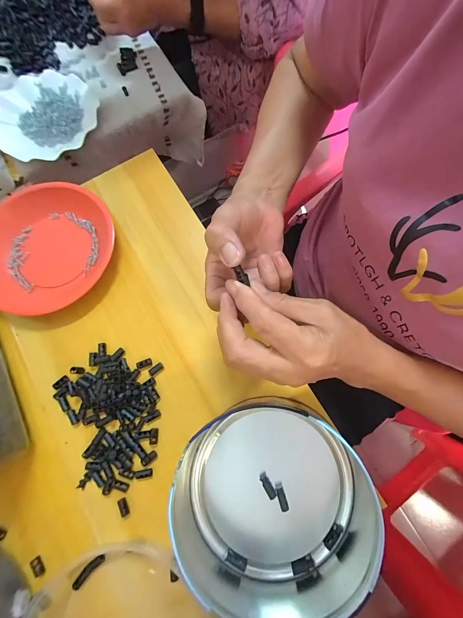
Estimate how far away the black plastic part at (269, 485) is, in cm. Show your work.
Opposite edges: (260, 473), (275, 498)
Real size ~ 3.4 cm
Apparent size = sqrt((275 - 260)**2 + (498 - 473)**2) = 29 px
Focal length ~ 260 px
Distance = focal length * real size / apparent size = 260 * 3.4 / 29 = 30.5 cm
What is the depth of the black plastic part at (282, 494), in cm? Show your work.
Opposite edges: (276, 481), (286, 512)
Real size ~ 3.6 cm
Apparent size = sqrt((286 - 276)**2 + (512 - 481)**2) = 33 px
Distance = focal length * real size / apparent size = 260 * 3.6 / 33 = 28.4 cm
